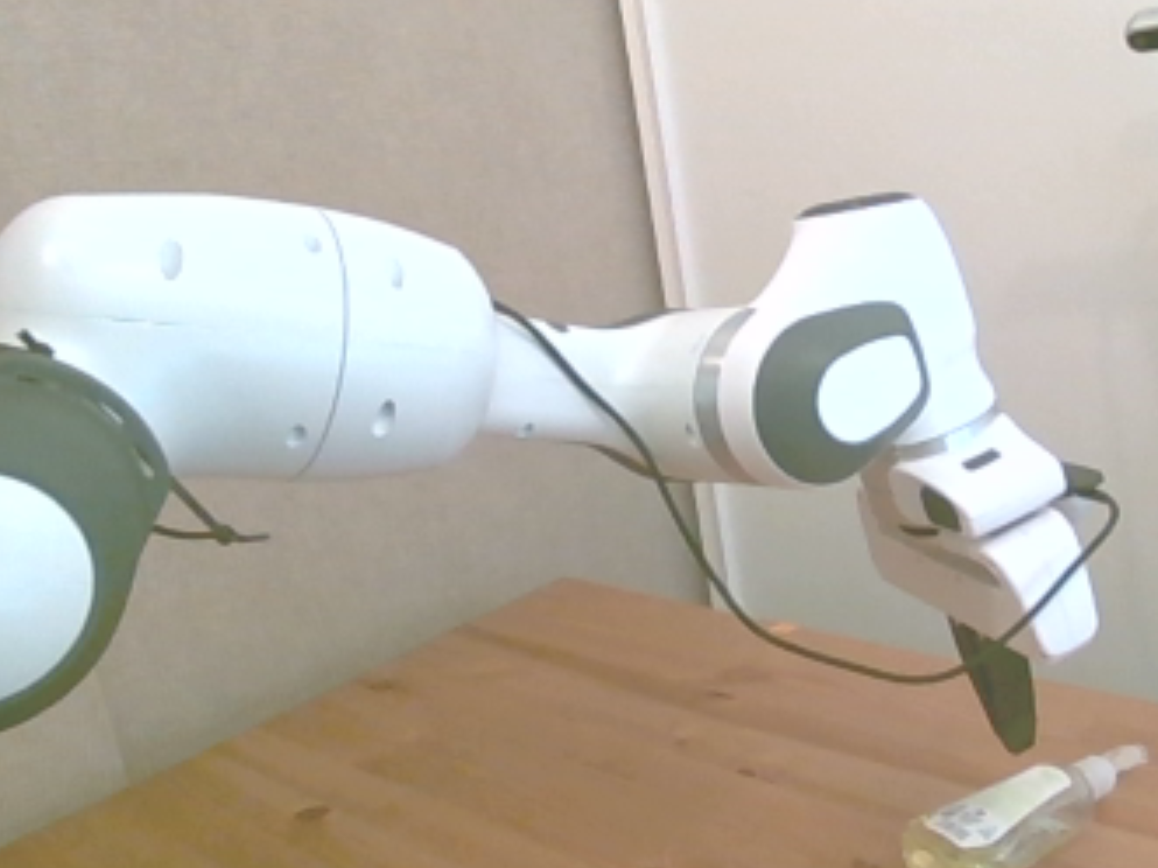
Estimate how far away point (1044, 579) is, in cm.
71.0
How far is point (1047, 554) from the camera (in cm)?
71.1
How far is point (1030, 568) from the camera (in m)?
0.708
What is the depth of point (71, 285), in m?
0.460
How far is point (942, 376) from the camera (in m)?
0.732
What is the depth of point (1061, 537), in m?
0.716
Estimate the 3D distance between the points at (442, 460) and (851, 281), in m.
0.235
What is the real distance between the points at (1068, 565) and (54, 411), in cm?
47.8
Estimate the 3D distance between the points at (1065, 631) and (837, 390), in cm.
17.9
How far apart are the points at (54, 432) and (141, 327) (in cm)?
6.2
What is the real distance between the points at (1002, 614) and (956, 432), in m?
0.102
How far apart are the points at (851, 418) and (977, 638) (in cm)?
20.6
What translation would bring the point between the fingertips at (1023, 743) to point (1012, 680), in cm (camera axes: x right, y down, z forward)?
-1.2, -4.4, -3.1
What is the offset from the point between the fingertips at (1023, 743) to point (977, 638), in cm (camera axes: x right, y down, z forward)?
-3.2, -6.8, -3.1
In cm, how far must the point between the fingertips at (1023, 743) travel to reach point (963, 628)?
8.4
